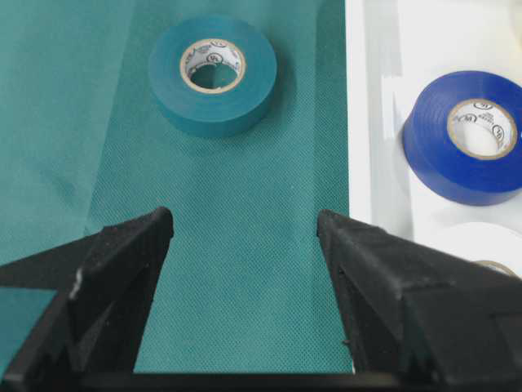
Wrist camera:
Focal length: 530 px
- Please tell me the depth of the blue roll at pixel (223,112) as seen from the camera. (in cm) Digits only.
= 28.9
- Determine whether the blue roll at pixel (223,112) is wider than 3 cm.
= yep
